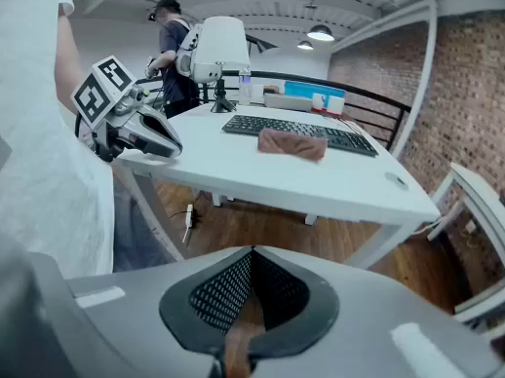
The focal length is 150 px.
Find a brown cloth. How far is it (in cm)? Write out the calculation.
Location: (273, 140)
Endpoints: (258, 139), (324, 150)
Size in the image = sqrt((324 - 258)^2 + (150 - 139)^2) = 67 px
True size: about 14.4 cm
Depth = focal length * true size / size in the image = 150 * 14.4 / 67 = 32.2 cm
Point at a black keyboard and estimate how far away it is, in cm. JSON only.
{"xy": [247, 125], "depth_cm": 40.0}
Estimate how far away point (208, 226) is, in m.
1.195
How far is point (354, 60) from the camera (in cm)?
288.7
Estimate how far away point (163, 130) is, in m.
0.236
